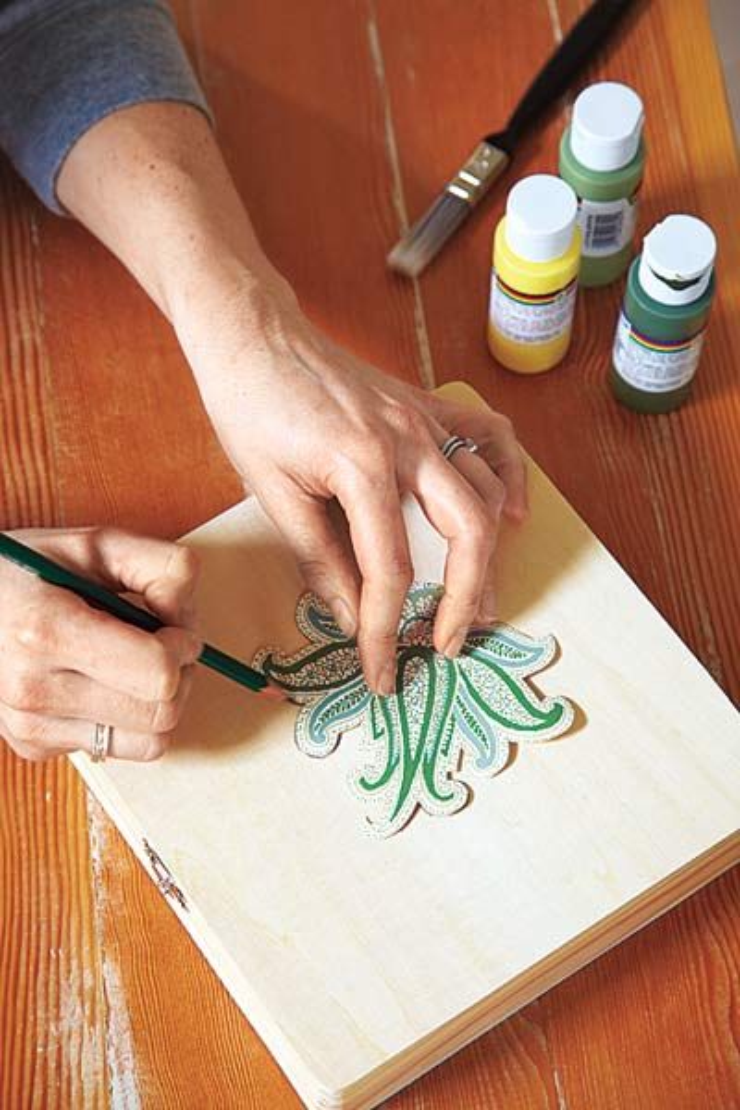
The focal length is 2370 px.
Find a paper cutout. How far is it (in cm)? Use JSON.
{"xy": [420, 705], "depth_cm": 92.5}
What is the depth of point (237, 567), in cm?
94.9
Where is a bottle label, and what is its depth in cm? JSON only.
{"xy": [655, 359], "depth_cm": 100.0}
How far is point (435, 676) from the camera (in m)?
0.93
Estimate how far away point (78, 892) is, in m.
0.95
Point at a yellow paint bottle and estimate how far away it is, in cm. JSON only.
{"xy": [535, 276], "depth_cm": 98.6}
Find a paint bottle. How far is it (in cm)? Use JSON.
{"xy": [605, 176], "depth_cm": 101.6}
